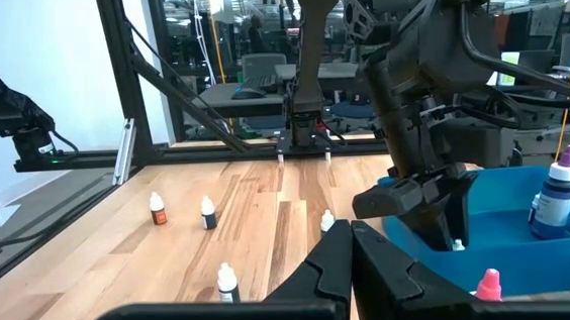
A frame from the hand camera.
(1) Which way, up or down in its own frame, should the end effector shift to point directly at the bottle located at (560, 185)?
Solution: down
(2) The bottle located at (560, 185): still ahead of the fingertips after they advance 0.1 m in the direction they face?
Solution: yes
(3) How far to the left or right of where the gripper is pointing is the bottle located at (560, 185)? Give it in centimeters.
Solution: right 28.4 cm
